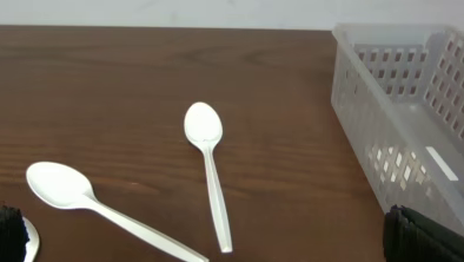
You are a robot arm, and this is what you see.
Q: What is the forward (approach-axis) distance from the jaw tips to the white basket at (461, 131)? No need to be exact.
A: That'd be 25 centimetres.
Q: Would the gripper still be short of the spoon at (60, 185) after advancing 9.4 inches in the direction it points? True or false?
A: False.
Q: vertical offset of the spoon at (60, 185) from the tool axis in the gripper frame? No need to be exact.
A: Move 13 centimetres down.
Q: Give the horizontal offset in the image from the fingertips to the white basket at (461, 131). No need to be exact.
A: Best guess: 26 centimetres right.
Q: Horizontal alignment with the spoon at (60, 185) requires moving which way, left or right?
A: Left.
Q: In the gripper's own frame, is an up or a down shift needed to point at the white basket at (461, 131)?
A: Move down.
